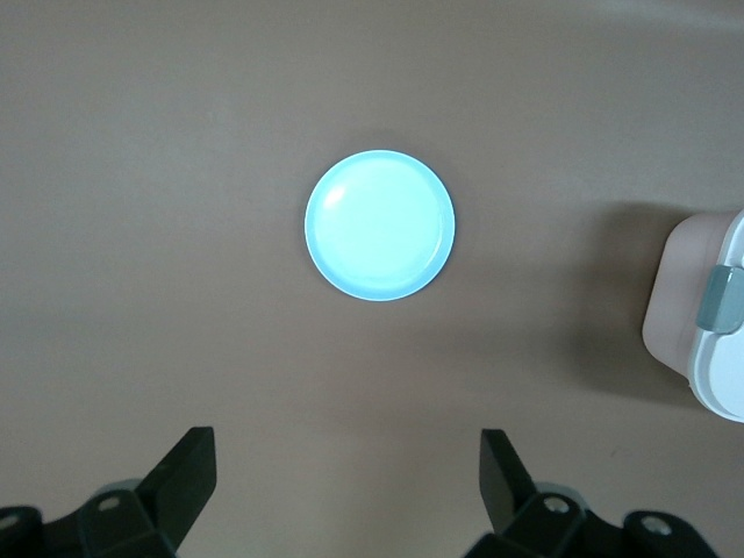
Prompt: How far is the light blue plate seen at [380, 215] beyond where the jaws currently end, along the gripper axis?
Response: 41.9cm in the pointing direction.

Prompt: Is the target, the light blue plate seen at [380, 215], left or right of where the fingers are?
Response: Pretty sure it's right.

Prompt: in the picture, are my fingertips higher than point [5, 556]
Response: Yes.

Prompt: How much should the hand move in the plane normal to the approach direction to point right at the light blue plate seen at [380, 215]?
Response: Move the gripper 1.6cm right and 11.3cm up.

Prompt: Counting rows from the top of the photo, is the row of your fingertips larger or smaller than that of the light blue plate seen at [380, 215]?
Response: The row number is larger for the fingertips.

